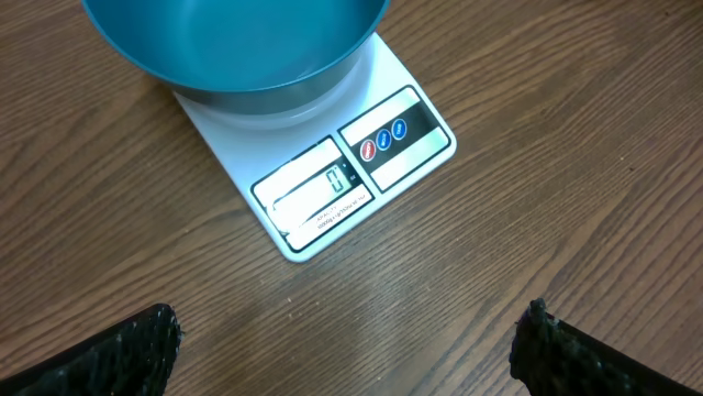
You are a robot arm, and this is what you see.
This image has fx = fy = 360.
Compared with the fingertips, the scale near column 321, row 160 sits off to the side by 2.2 cm left.
In the gripper's forward direction, the gap from the tips to the scale measures 16.5 cm.
